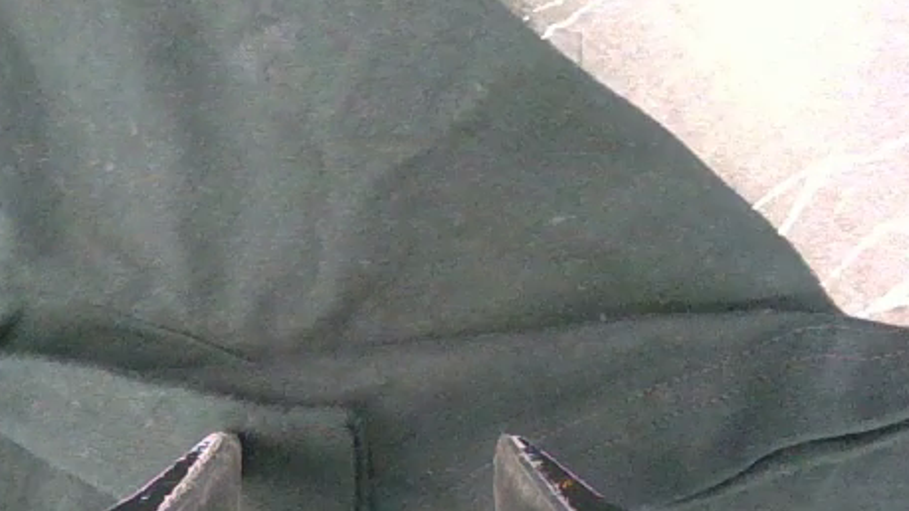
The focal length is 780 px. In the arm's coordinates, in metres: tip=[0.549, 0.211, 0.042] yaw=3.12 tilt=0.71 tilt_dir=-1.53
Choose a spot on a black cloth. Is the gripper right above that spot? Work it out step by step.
Black cloth: pixel (125, 165)
Where the gripper would land: (368, 440)
Offset right in the picture ≈ -0.050 m
Offset up in the picture ≈ 0.056 m
Picture right, in the arm's axes = (cos(yaw), sin(yaw)) = (cos(3.12), sin(3.12)) = (-1.000, 0.022)
Picture up, in the arm's axes = (-sin(yaw), cos(yaw)) = (-0.022, -1.000)
Move = offset right · picture right + offset up · picture up = -0.050 · (-1.000, 0.022) + 0.056 · (-0.022, -1.000) = (0.049, -0.057) m
Target = tip + move = (0.549, 0.211) + (0.049, -0.057) = (0.598, 0.154) m
Distance to move = √(0.049² + (-0.057)²) = 0.075 m
Lined up (within 0.02 m)? 0.075 ≥ 0.02, so no
